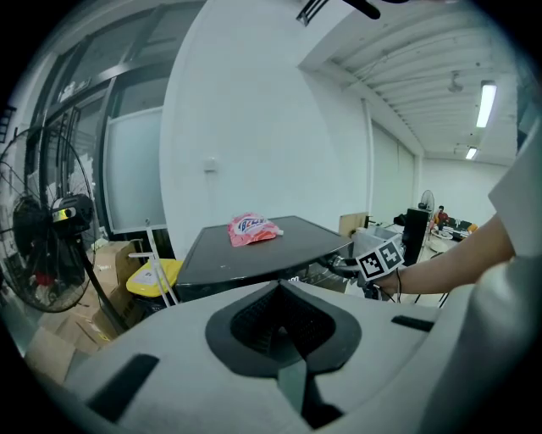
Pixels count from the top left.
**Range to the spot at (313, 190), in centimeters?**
approx. 121 centimeters

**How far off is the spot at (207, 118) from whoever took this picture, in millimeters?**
approx. 756 millimeters

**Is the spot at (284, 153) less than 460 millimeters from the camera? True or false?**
false

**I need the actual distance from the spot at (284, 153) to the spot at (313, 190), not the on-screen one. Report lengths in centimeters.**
approx. 45 centimeters

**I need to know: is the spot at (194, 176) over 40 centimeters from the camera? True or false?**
true

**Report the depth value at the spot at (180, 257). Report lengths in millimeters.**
approx. 888 millimeters

